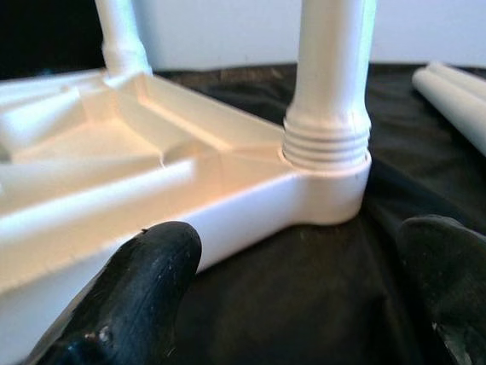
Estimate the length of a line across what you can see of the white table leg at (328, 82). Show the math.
Real size ≈ 3.6 cm
Edge pixels: (296, 81), (365, 85)
Size in the image = √((365 − 296)² + (85 − 81)²) = 69 px
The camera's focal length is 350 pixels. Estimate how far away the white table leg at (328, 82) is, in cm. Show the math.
Distance from the camera = focal length × real size ÷ size in the image = 350 × 3.6 ÷ 69 = 18.3 cm
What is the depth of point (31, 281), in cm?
12.1
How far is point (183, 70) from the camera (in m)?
0.53
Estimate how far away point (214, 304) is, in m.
0.16
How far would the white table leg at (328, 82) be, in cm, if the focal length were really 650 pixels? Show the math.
Distance from the camera = focal length × real size ÷ size in the image = 650 × 3.6 ÷ 69 = 33.9 cm
